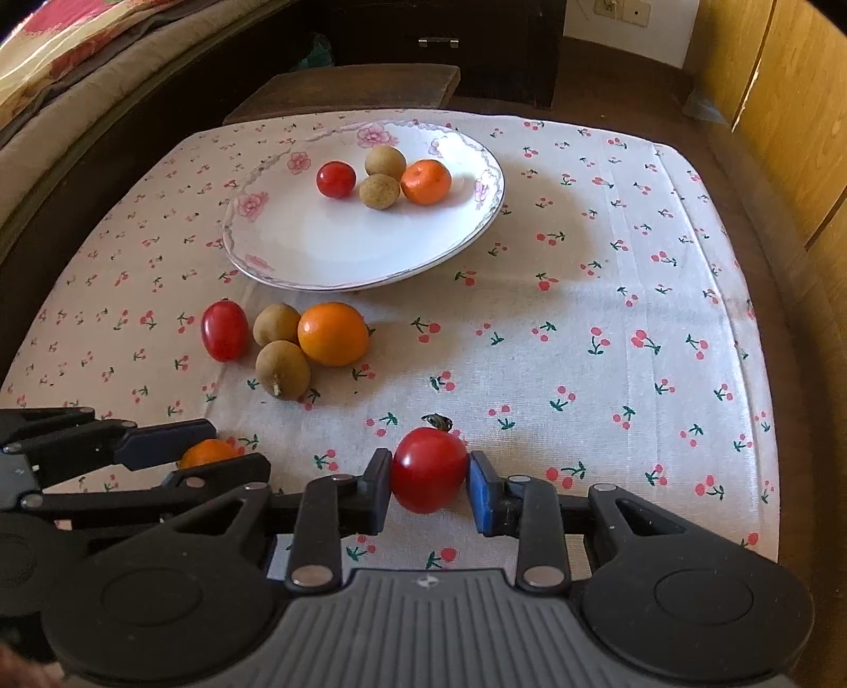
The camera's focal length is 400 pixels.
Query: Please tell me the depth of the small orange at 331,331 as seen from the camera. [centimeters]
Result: 18.4 centimeters.
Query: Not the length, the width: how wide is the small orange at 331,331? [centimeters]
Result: 3.5 centimeters.
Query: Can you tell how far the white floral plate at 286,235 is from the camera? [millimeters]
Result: 249 millimeters.
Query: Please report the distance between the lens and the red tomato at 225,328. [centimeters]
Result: 19.2 centimeters.
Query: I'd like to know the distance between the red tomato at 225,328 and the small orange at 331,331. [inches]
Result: 2.5 inches.
